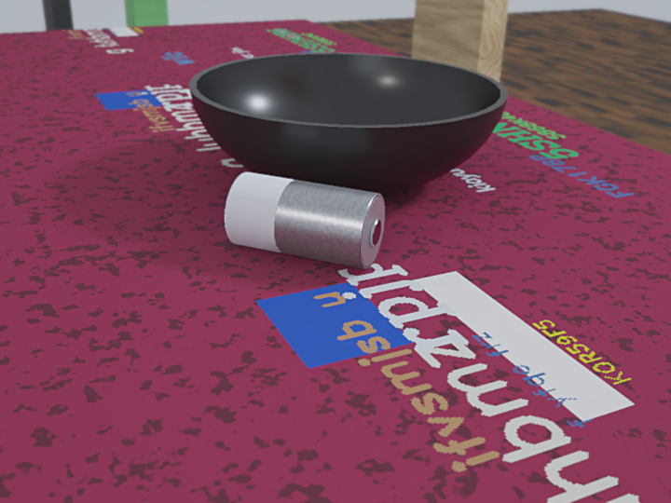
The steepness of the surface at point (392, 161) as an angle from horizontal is 65 degrees.
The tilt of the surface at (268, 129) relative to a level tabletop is 80 degrees.
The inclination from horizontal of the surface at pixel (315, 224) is 69 degrees.
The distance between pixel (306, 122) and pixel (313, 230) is 5 cm.
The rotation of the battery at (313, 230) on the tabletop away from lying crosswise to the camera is 21 degrees.
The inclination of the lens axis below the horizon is 25 degrees.
